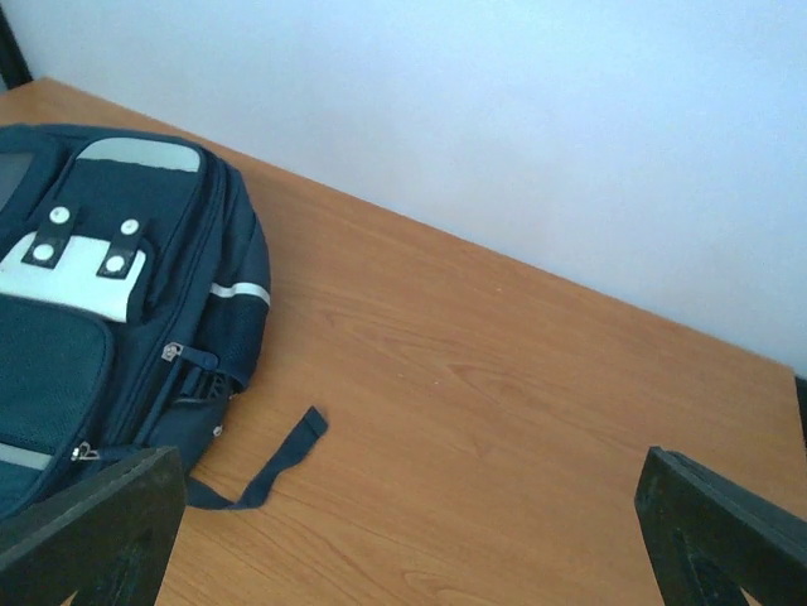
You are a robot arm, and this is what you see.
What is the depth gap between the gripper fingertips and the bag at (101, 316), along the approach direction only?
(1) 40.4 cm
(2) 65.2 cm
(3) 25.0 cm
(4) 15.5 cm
3
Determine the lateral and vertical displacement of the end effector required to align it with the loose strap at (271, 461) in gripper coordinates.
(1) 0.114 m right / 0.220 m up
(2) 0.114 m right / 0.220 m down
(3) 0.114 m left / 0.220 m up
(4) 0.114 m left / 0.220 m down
4
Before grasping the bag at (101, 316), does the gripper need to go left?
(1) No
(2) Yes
2
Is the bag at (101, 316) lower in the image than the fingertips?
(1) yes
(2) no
2
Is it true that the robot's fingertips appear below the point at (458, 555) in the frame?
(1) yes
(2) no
2
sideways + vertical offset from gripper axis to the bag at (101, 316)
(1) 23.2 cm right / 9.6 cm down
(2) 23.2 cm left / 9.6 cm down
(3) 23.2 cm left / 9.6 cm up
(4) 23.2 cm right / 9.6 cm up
2
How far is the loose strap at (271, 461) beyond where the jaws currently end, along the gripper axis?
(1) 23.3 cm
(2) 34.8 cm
1
